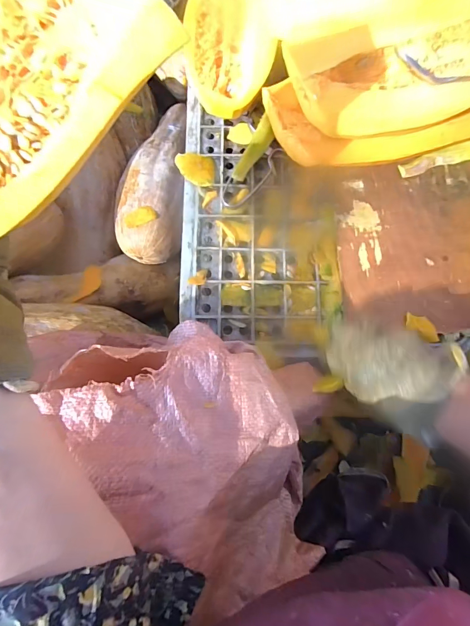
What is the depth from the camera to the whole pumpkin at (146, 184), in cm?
58.7
